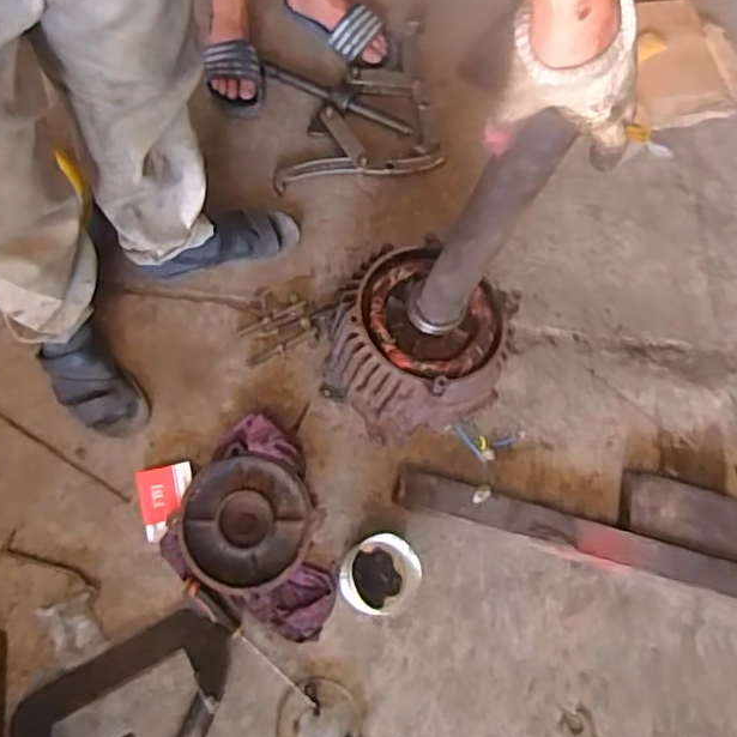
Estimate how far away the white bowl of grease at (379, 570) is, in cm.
97.4
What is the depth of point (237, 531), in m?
0.991
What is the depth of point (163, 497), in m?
1.015
